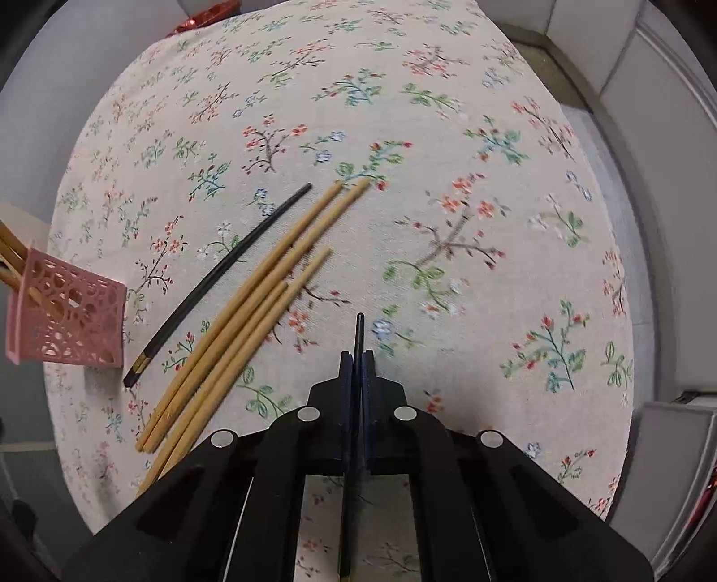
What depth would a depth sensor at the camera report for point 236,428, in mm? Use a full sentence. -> The range from the camera to point 236,428 is 127 mm.
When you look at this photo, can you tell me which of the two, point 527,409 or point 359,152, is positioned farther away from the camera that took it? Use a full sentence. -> In terms of distance to the camera, between point 527,409 and point 359,152 the larger belongs to point 359,152.
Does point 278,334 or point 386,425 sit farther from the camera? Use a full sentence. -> Looking at point 278,334 and point 386,425, the one further back is point 278,334.
